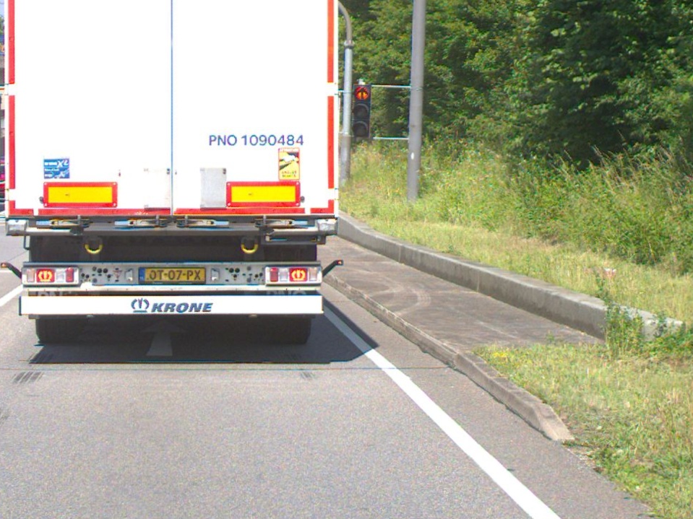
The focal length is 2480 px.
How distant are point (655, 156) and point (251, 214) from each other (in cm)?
1934

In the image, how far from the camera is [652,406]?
15036mm

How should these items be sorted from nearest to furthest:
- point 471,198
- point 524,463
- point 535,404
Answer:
point 524,463, point 535,404, point 471,198

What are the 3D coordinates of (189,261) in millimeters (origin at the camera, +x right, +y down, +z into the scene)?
(-1315, 17, 20701)

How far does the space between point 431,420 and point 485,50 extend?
43.1 metres

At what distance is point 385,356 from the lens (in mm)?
20173

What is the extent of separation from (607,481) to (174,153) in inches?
298

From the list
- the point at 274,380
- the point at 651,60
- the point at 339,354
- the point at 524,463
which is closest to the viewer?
the point at 524,463

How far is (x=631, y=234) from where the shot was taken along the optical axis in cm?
3112

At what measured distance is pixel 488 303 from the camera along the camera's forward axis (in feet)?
86.4

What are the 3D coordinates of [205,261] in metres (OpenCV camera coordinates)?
(-1.18, 0.02, 20.70)

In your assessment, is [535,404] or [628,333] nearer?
[535,404]

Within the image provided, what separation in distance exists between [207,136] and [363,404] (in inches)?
146

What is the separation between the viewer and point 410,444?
13772mm

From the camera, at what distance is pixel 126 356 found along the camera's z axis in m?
20.0

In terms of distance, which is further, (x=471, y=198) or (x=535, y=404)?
(x=471, y=198)

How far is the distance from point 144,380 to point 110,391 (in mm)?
881

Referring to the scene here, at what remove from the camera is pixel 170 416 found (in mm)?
15183

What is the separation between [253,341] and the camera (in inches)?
865

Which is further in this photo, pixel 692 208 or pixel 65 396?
pixel 692 208

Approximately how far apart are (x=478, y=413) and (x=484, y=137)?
40942mm

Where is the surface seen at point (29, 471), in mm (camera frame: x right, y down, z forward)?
(-1567, 1046, 12219)

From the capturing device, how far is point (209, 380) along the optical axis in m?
17.9
